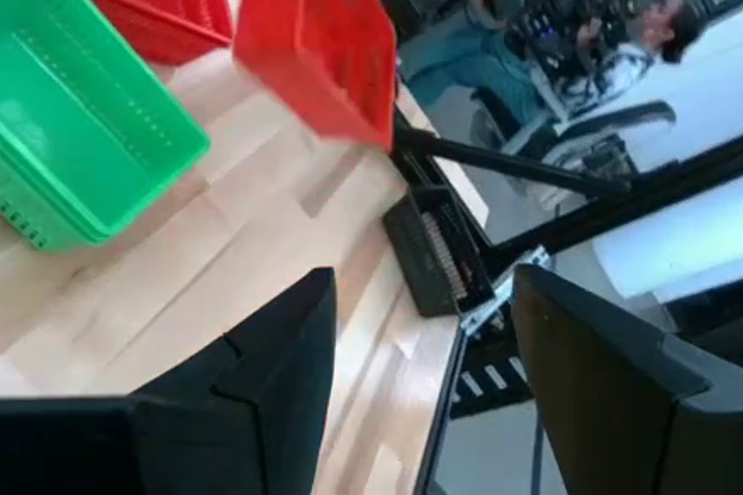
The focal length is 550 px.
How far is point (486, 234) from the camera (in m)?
0.833
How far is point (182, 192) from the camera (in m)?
0.434
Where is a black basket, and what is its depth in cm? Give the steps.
Location: (414, 231)
Edges: (411, 190), (460, 313)
Size in pixels = √((460 − 411)² + (313 − 190)²) = 132 px
True size ≈ 16.0 cm
Depth = focal length × true size ÷ size in pixels = 550 × 16.0 ÷ 132 = 66.7 cm
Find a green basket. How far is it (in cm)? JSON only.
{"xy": [7, 73], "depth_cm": 34.8}
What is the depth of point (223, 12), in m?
0.469
